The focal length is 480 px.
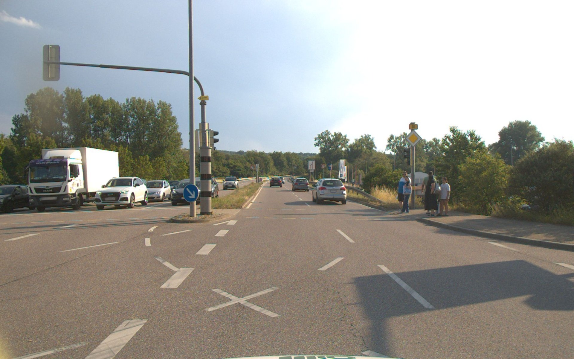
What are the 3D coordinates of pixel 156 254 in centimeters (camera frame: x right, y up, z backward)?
(-265, -146, -946)

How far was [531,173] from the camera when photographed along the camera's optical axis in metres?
15.8

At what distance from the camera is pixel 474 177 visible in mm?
21109

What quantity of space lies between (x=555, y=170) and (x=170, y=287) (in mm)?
13724

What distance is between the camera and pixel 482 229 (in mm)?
13627

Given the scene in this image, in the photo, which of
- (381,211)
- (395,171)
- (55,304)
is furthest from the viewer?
(395,171)

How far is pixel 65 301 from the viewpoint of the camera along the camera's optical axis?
5.88 metres

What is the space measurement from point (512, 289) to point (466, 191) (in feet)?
50.7

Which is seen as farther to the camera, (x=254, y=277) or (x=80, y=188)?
(x=80, y=188)

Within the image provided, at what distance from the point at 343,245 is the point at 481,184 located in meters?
12.3

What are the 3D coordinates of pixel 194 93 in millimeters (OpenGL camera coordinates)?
(-3388, 2761, -16858)

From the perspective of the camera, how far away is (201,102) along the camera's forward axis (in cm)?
1867

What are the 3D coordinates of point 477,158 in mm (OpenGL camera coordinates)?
(8260, 787, -21435)

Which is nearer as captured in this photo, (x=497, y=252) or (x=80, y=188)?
(x=497, y=252)

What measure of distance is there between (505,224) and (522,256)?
4921 millimetres

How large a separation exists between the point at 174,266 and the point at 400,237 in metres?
6.50

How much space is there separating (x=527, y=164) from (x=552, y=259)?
7449 millimetres

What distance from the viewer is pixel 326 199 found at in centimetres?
2921

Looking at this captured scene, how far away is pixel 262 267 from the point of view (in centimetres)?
834

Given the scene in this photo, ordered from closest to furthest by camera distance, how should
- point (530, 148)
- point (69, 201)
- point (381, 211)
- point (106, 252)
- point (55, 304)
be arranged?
1. point (55, 304)
2. point (106, 252)
3. point (530, 148)
4. point (381, 211)
5. point (69, 201)

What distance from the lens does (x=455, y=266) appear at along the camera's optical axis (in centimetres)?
837

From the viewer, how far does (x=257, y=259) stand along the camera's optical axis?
357 inches
